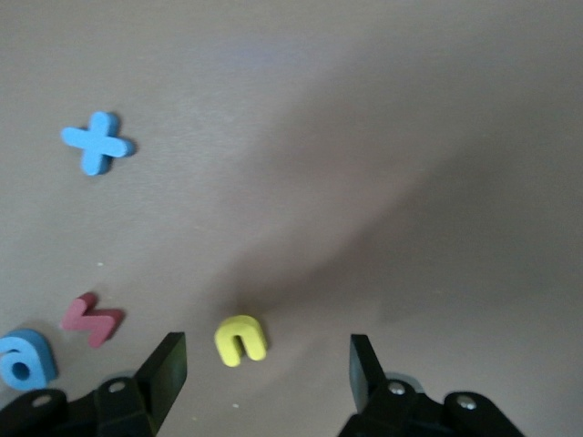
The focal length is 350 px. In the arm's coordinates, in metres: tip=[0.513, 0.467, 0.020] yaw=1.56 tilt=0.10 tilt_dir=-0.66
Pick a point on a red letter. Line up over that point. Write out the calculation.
Red letter: at (92, 320)
Spot straight below the gripper: (276, 321)
Error right in the image: about -0.098 m
Error up in the image: about 0.003 m
Image right, in the arm's axes = (cos(yaw), sin(yaw)) = (cos(1.56), sin(1.56)) = (0.011, 1.000)
Image up, in the arm's axes = (-sin(yaw), cos(yaw)) = (-1.000, 0.011)
Move = error right * image right + error up * image up = -0.098 * (0.011, 1.000) + 0.003 * (-1.000, 0.011) = (-0.004, -0.098) m
New position = tip + move = (0.513, 0.467) + (-0.004, -0.098) = (0.509, 0.369) m
Length of the move = sqrt((-0.004)^2 + (-0.098)^2) = 0.098 m
Already lined up (within 0.02 m)? 0.098 >= 0.02, so no
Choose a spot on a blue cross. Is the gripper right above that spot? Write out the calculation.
Blue cross: at (98, 143)
Spot straight below the gripper: (276, 321)
Error right in the image: about -0.081 m
Error up in the image: about 0.095 m
Image right, in the arm's axes = (cos(yaw), sin(yaw)) = (cos(1.56), sin(1.56)) = (0.011, 1.000)
Image up, in the arm's axes = (-sin(yaw), cos(yaw)) = (-1.000, 0.011)
Move = error right * image right + error up * image up = -0.081 * (0.011, 1.000) + 0.095 * (-1.000, 0.011) = (-0.096, -0.080) m
New position = tip + move = (0.513, 0.467) + (-0.096, -0.080) = (0.417, 0.387) m
Length of the move = sqrt((-0.096)^2 + (-0.080)^2) = 0.125 m
Lined up (within 0.02 m)? 0.125 >= 0.02, so no
